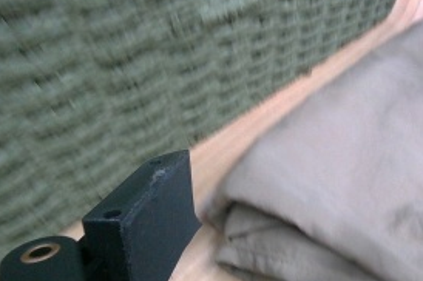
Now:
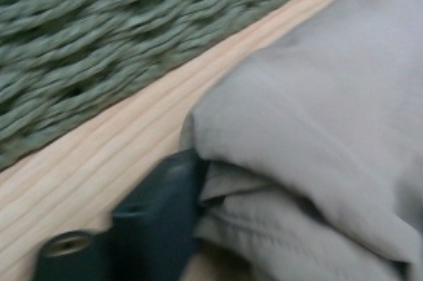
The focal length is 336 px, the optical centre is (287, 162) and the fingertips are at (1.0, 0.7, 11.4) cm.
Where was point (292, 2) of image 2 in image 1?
[282, 93]
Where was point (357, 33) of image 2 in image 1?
[328, 119]
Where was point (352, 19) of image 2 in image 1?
[322, 110]
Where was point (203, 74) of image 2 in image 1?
[223, 144]
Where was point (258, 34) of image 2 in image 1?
[260, 115]
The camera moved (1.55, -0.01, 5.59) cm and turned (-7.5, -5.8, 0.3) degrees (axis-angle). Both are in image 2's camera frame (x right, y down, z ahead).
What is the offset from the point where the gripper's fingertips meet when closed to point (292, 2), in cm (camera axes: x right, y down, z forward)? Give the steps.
Same point in image 1: (282, 93)
Lens distortion: small
With the camera's turn undone = (282, 93) rotated by (7.5, 5.8, -0.3) degrees = (316, 45)
Shift in y = 45 - 2 = 43 px
Pixels from centre = 45 - 162 = -117 px
Depth = (focal length · move down - pixels from centre · move ahead) / shift = (336 · (-0.01) - (-117) · 5.59) / 43 = (-3.36 - (-654.03)) / 43 = 650.67 / 43 = 15.1 cm
Right of the camera = (x - centre x) · depth / focal length = (292 - 287) · 15.1 / 336 = 0.2 cm
Down from the camera = (y - centre y) · depth / focal length = (2 - 162) · 15.1 / 336 = -7.2 cm
Offset = (right, down, depth) - fingertips = (0.2, -7.2, 15.1) - (1.0, 0.7, 11.4) = (-0.8, -7.9, 3.7) cm
If I closed now, would that point be between the fingertips? no
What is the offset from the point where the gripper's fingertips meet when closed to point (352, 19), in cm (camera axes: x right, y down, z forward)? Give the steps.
Same point in image 1: (322, 110)
Lens distortion: small
With the camera's turn undone = (322, 110) rotated by (7.5, 5.8, -0.3) degrees = (358, 62)
Shift in y = 62 - 19 = 43 px
Pixels from centre = 62 - 162 = -100 px
Depth = (focal length · move down - pixels from centre · move ahead) / shift = (336 · (-0.01) - (-100) · 5.59) / 43 = (-3.36 - (-559)) / 43 = 555.64 / 43 = 12.9 cm
Right of the camera = (x - centre x) · depth / focal length = (352 - 287) · 12.9 / 336 = 2.5 cm
Down from the camera = (y - centre y) · depth / focal length = (19 - 162) · 12.9 / 336 = -5.5 cm
Offset = (right, down, depth) - fingertips = (2.5, -5.5, 12.9) - (1.0, 0.7, 11.4) = (1.5, -6.2, 1.5) cm
If I closed now, would that point be between the fingertips? no
